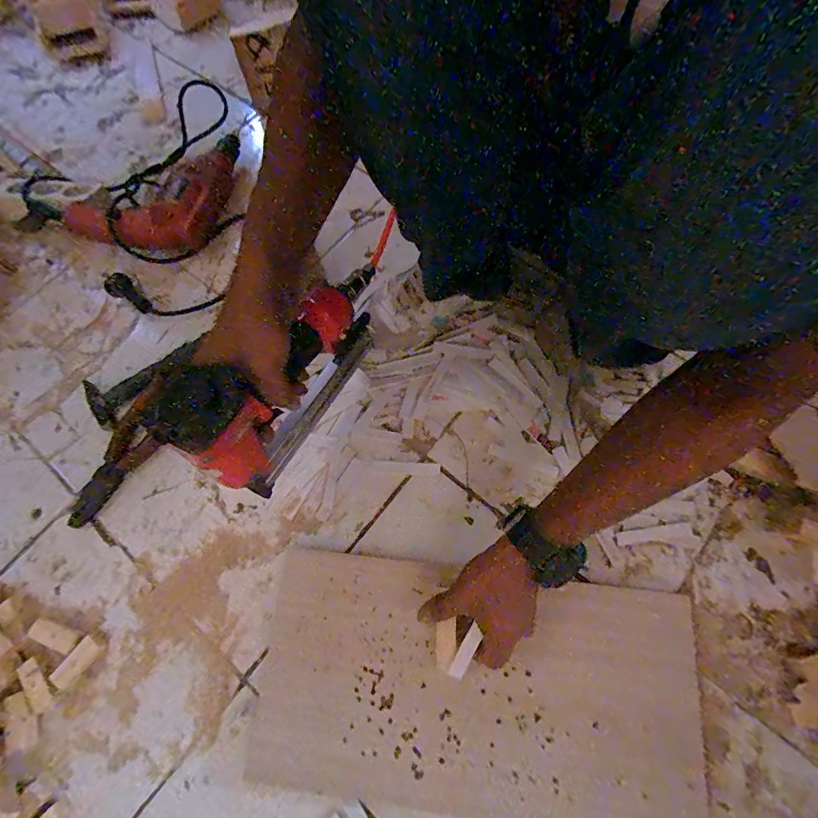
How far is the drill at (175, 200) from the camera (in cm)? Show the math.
Endpoints: (59, 222), (239, 143)
Physical span ≈ 29.9 cm
Span in pixels = √((239 − 59)² + (222 − 143)²) = 197 px
Focal length ≈ 430 px
Distance from the camera = focal length × physical span / span in pixels = 430 × 29.9 / 197 = 65.3 cm
